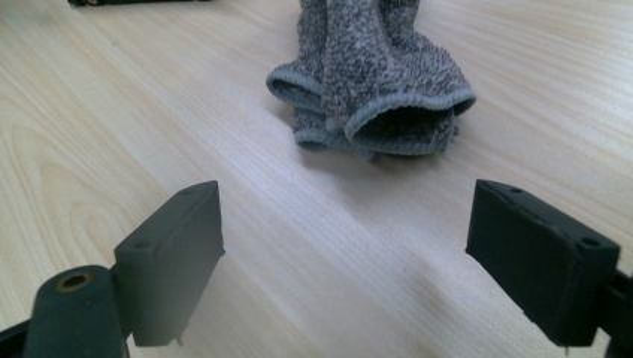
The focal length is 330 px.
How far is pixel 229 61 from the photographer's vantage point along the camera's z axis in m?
0.204

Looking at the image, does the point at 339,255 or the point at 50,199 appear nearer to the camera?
the point at 339,255

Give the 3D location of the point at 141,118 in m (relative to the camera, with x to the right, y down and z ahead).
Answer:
(-0.102, -0.035, 0.188)

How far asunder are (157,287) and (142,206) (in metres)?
0.111

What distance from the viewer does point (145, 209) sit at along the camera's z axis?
15.8cm

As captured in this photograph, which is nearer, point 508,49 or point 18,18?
point 508,49

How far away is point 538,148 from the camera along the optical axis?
153 mm

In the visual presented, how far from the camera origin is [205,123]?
0.181 metres

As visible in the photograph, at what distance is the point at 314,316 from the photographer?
127 millimetres

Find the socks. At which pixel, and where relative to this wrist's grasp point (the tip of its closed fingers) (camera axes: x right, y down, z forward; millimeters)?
[373, 67], offset (11, -44, -2)

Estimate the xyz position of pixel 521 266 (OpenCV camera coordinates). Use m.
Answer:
(0.048, 0.020, 0.075)

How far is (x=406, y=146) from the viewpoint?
0.446 feet

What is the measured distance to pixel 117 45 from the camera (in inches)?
8.84

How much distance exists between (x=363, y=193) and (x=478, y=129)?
0.068m

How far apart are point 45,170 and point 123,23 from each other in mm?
126

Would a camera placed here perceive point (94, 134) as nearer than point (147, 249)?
No

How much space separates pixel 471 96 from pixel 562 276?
9.4 centimetres

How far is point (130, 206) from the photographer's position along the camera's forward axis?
160 millimetres
